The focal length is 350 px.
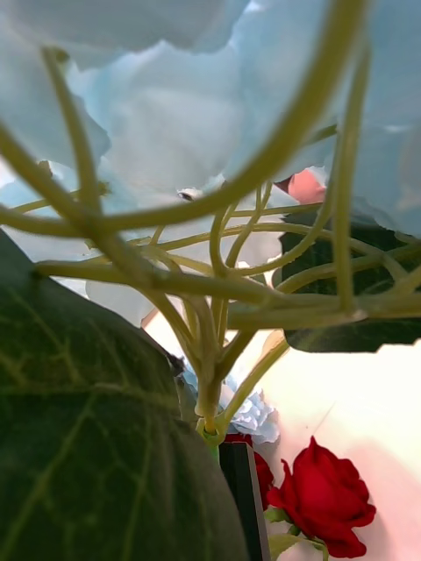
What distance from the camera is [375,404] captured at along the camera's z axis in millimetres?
359

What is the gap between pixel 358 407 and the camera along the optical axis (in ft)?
1.208

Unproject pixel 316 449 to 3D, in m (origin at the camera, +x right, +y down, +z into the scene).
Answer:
(0.102, 0.155, 0.317)

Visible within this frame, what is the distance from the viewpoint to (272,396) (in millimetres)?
440

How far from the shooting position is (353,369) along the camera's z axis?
1.305 feet

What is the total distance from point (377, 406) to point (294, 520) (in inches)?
5.69

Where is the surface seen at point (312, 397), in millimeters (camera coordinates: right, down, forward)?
(126, 137, 406)

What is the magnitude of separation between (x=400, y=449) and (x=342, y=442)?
0.054m

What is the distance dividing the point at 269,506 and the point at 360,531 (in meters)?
0.082

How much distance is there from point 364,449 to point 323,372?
9.8 cm

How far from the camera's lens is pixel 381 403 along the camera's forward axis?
1.167 feet

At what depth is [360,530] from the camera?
302mm

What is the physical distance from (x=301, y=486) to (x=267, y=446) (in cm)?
10.8

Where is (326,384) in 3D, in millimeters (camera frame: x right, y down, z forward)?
(143, 122, 406)

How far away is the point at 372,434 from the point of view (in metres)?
0.344

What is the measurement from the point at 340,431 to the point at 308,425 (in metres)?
0.037

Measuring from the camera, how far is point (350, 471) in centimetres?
31.4

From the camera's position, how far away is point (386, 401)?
355 mm
